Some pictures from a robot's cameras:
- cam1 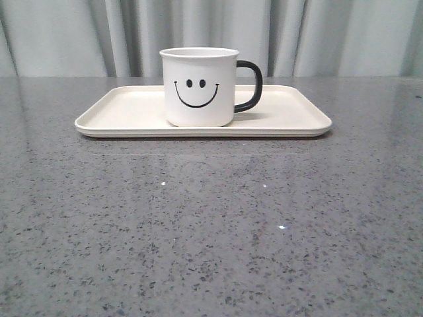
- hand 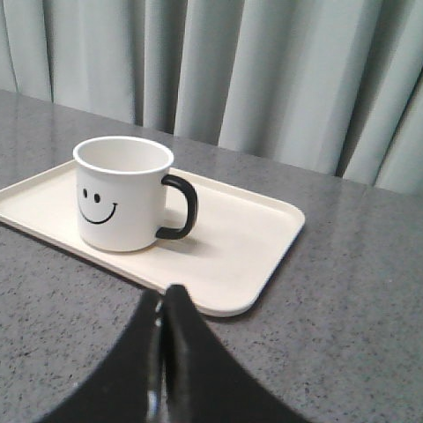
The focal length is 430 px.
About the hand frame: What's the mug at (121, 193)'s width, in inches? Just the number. 4.3
